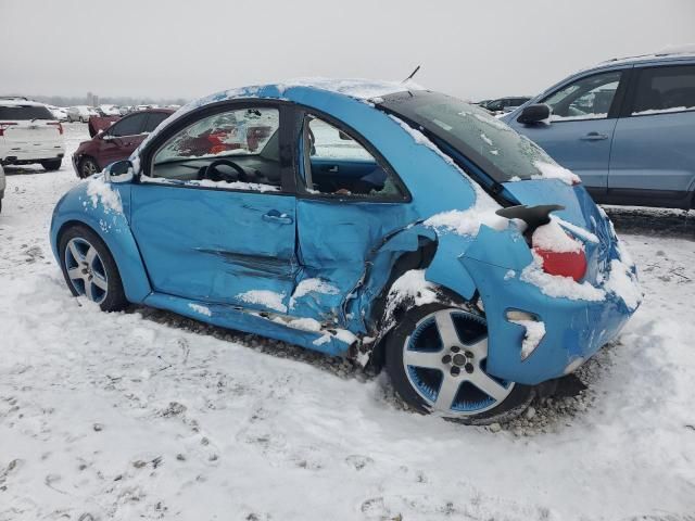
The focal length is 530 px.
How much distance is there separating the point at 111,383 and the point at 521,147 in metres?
2.75

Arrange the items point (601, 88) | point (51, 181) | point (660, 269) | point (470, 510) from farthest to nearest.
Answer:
point (51, 181)
point (601, 88)
point (660, 269)
point (470, 510)

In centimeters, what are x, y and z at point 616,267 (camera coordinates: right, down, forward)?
(138, 4, 271)

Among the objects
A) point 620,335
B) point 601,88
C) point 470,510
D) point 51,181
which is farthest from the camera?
point 51,181

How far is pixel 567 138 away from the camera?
5777mm

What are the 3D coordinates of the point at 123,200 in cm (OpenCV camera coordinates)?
(-152, -41, 358)

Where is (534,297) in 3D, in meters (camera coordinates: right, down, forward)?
(0.79, 0.16, 2.23)

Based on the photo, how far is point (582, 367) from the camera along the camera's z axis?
3.05 m

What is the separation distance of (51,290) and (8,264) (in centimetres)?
121

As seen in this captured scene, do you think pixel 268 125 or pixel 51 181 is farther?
pixel 51 181

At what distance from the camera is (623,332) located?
3.34 meters

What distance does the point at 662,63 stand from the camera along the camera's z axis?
5.40 metres

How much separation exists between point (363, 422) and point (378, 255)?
0.84m

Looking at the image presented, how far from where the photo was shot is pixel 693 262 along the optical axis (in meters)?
4.67

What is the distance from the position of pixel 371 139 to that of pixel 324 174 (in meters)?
0.69

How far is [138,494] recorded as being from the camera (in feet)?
6.95

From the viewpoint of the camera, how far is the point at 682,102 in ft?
17.3

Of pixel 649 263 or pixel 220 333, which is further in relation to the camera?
pixel 649 263

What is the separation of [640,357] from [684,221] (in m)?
3.94

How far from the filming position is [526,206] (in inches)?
95.9

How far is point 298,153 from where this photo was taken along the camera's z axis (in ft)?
9.68

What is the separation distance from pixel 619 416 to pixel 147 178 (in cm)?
310

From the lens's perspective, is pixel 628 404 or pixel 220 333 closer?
pixel 628 404
